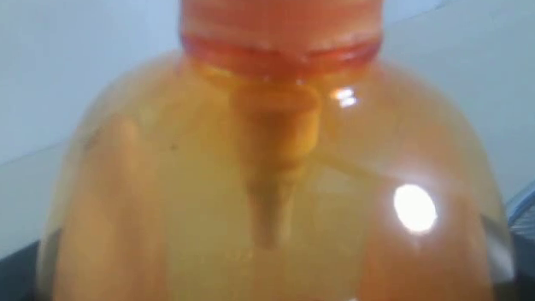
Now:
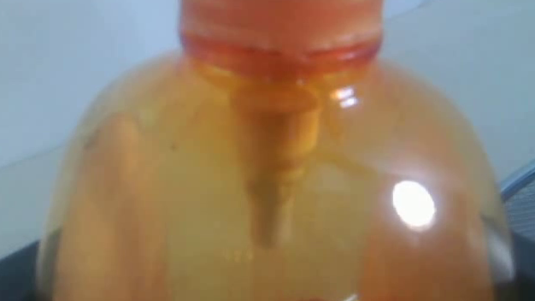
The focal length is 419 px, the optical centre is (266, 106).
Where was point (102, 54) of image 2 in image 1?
[116, 49]
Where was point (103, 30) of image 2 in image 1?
[118, 25]
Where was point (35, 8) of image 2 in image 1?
[51, 2]
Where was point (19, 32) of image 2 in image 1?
[34, 25]
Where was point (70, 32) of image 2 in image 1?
[85, 26]
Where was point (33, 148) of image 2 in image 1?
[45, 142]
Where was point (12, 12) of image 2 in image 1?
[28, 6]
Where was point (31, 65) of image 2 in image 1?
[45, 59]
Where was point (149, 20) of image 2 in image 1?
[164, 16]
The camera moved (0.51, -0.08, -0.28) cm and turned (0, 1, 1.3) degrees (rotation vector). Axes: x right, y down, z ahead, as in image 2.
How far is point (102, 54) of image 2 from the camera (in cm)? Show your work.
Match in image 1: (116, 49)
Lens distortion: small
With the camera's turn undone = (116, 49) rotated by (0, -1, -1.3) degrees = (106, 52)
Parallax in x = 106 - 102 = 4 px, too small to triangulate
Depth ≈ 47.7 cm
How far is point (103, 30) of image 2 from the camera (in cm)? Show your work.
Match in image 1: (118, 25)
Lens distortion: small
With the camera's turn undone = (118, 25) rotated by (0, -1, -1.3) degrees = (108, 28)
Parallax in x = 108 - 103 = 5 px, too small to triangulate
Depth ≈ 46.0 cm
